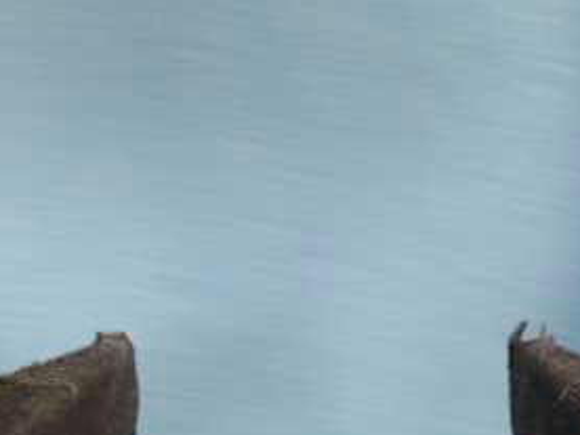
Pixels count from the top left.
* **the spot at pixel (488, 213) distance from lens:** 9 inches
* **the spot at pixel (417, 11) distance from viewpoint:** 10 inches
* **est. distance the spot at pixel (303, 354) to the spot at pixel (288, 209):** 1 inch
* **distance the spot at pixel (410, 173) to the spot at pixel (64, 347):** 3 inches
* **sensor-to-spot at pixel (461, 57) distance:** 9 inches
